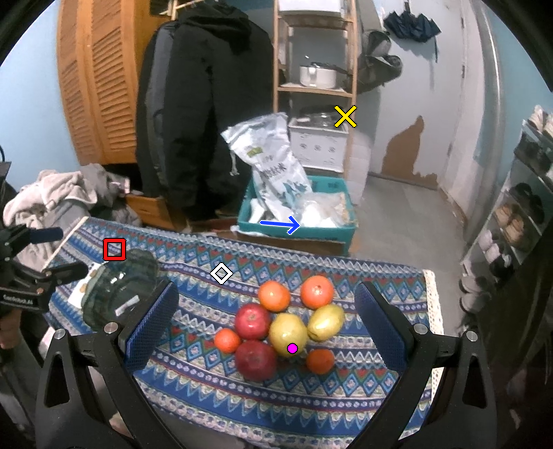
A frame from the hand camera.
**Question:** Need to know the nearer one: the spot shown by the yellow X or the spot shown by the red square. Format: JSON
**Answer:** {"result": "spot shown by the red square"}

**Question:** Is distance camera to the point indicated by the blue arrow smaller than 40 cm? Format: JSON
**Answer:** {"result": false}

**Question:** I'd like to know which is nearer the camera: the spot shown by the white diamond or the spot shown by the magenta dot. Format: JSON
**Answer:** {"result": "spot shown by the magenta dot"}

